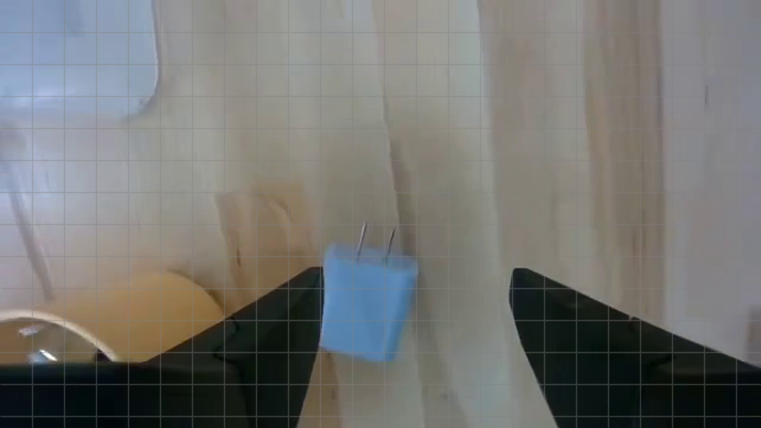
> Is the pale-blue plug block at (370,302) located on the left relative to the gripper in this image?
Yes
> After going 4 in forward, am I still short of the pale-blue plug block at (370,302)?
No
